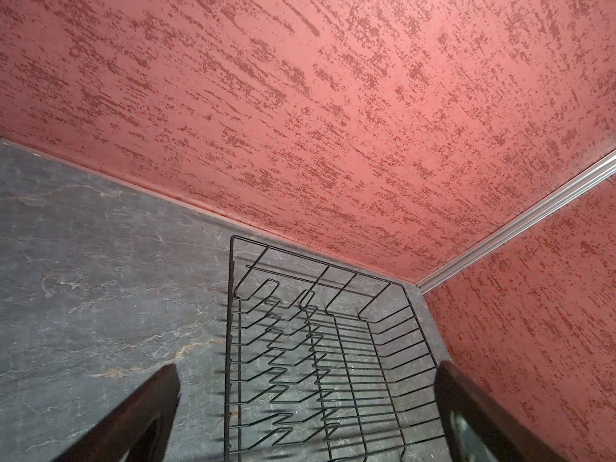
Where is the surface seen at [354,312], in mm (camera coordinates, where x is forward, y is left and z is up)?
(666, -117, -194)

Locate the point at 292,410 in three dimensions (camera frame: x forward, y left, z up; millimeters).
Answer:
(424, 25, -273)

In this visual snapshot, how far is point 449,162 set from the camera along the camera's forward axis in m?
0.594

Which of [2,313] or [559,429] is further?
[559,429]

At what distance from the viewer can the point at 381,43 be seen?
400 millimetres

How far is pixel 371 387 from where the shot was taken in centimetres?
55.5

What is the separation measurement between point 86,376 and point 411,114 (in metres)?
0.616

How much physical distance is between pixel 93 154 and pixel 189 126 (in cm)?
18.7

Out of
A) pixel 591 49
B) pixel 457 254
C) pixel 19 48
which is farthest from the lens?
pixel 457 254

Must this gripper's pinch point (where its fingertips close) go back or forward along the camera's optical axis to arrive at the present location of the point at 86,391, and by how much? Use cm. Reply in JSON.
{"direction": "forward", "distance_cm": 19.9}

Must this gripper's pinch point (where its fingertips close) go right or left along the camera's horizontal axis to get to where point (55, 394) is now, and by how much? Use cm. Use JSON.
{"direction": "left", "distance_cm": 27.3}

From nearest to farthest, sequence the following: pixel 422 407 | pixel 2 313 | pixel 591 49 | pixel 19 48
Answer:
pixel 2 313
pixel 19 48
pixel 591 49
pixel 422 407

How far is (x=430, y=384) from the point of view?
26.97 inches

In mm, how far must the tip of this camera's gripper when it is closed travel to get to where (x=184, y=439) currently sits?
334

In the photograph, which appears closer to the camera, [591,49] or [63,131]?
[63,131]

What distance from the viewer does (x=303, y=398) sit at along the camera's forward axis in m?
0.447

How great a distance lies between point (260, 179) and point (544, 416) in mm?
903

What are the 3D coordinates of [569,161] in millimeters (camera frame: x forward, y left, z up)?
(668, -674, 168)

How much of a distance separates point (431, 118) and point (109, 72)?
550 mm

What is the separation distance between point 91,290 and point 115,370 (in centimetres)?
10.8

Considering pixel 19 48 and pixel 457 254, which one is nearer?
pixel 19 48

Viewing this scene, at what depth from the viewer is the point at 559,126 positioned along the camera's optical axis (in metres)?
0.574

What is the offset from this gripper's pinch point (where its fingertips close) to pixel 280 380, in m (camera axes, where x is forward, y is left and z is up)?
(0.346, 0.046, -0.188)

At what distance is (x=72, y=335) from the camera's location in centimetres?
31.6

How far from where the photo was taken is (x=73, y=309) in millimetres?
331

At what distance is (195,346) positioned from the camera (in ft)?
1.288

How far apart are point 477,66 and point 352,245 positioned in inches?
18.75
